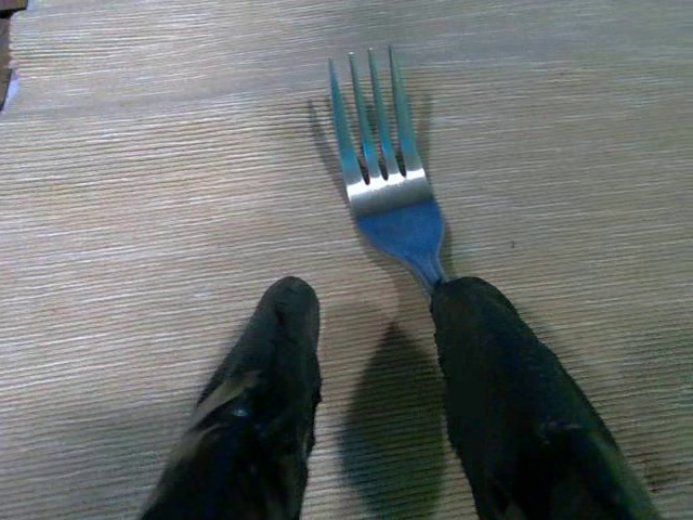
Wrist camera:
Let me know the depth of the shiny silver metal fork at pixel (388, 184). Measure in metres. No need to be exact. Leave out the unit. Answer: 0.14
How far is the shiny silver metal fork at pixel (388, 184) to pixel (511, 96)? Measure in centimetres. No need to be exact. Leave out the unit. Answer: 7
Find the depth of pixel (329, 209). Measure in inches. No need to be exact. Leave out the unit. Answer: 5
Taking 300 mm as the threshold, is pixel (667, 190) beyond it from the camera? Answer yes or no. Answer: no
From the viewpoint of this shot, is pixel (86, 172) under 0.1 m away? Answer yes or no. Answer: no
